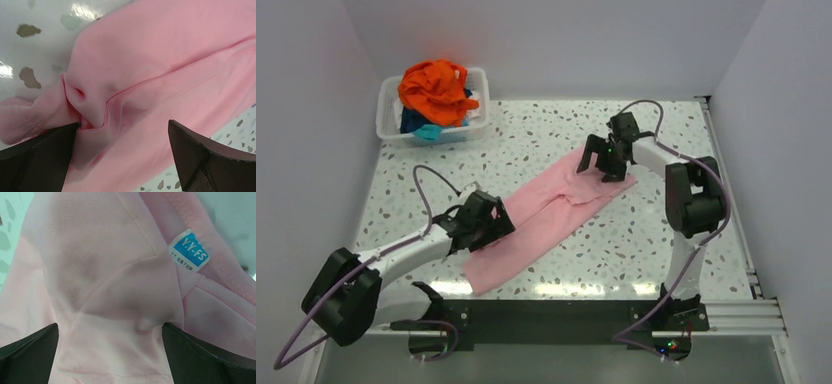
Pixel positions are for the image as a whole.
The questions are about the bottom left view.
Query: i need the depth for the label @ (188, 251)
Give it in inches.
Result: 4.4in
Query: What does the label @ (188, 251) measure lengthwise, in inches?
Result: 1.0in
